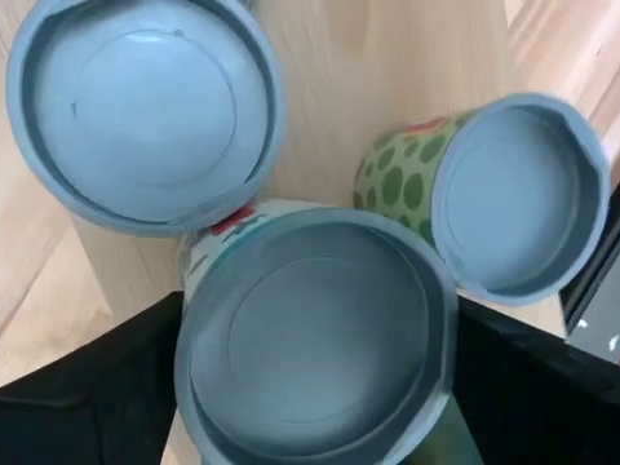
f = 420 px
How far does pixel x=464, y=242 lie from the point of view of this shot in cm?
It's about 14.2 cm away.

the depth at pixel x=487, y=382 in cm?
8.6 cm.

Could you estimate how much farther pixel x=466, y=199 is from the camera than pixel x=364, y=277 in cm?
It's 4.0 cm farther away.

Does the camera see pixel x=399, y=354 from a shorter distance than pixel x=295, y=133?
yes

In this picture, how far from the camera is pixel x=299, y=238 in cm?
I'd estimate 9.3 cm.

